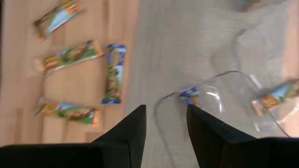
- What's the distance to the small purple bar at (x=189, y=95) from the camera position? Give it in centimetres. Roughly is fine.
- Approximately 35 cm.
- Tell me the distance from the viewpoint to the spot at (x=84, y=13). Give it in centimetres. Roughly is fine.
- Approximately 34 cm.
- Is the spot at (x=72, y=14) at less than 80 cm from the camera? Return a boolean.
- True
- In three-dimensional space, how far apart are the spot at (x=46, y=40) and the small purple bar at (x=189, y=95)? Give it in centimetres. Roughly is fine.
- Approximately 34 cm.
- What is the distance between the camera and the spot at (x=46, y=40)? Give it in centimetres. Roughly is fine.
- Approximately 33 cm.
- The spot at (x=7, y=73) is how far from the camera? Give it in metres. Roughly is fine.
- Approximately 0.32 m.
